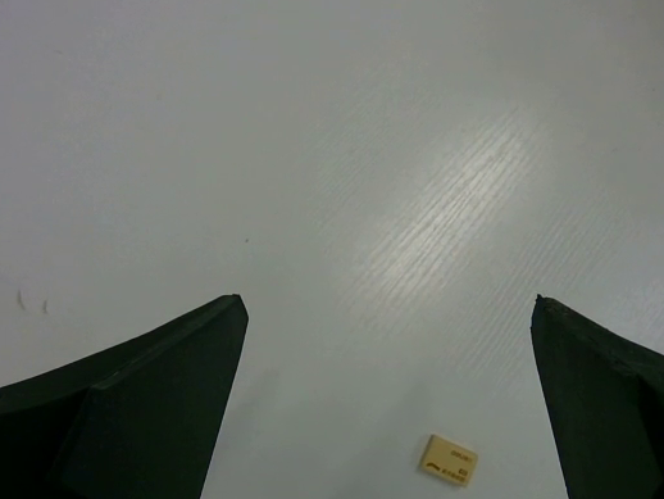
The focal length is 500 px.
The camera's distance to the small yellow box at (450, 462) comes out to 32.6 cm.
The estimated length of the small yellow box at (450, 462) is 3.3 cm.
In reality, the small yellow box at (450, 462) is 2.3 cm wide.
